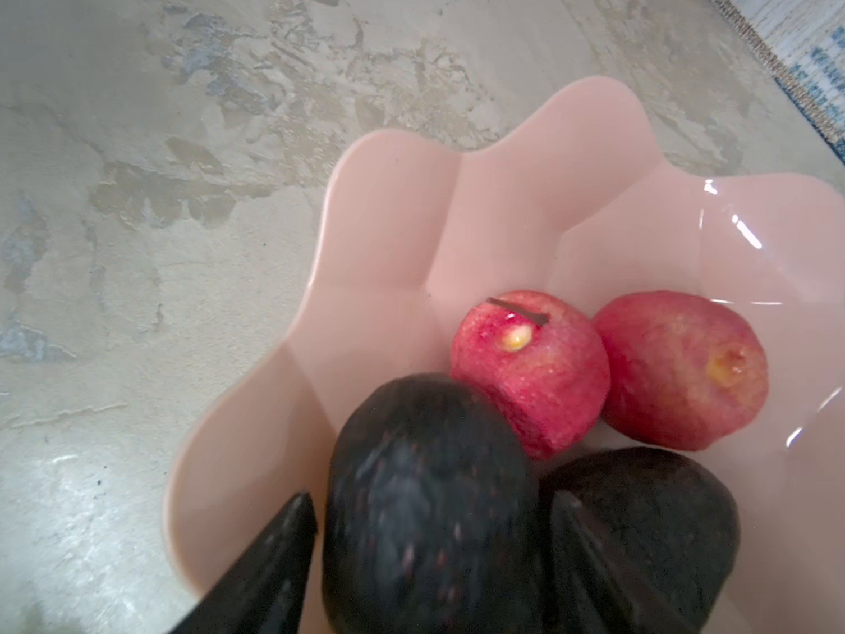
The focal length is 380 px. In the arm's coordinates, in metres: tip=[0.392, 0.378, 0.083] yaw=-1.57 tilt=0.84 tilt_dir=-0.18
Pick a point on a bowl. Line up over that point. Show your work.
Bowl: pixel (564, 212)
Spot straight below the gripper: (428, 521)
Error right in the image ≈ 0.064 m
Error up in the image ≈ 0.106 m
Image right, in the arm's axes = (cos(yaw), sin(yaw)) = (cos(-1.57), sin(-1.57)) = (0.001, -1.000)
Image up, in the arm's axes = (-sin(yaw), cos(yaw)) = (1.000, 0.001)
Move = error right * image right + error up * image up = 0.064 * (0.001, -1.000) + 0.106 * (1.000, 0.001) = (0.106, -0.064) m
Goal = tip + move = (0.392, 0.378) + (0.106, -0.064) = (0.498, 0.314) m
Distance to move = sqrt(0.106^2 + (-0.064)^2) = 0.124 m
Lined up already (within 0.02 m)? 0.124 >= 0.02, so no
